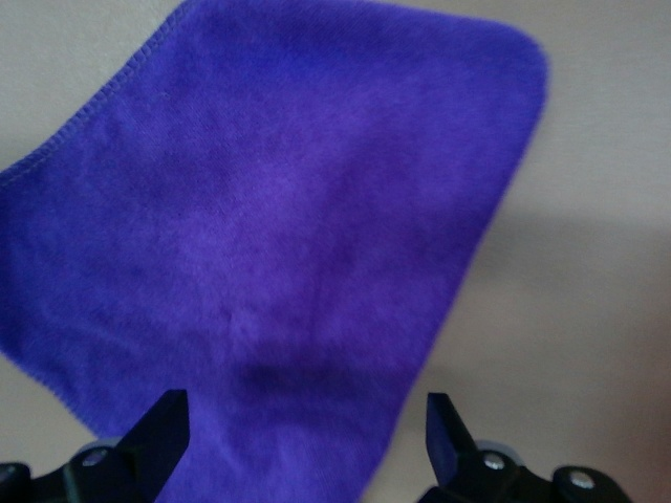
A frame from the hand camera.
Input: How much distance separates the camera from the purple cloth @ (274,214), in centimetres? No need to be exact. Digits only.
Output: 18
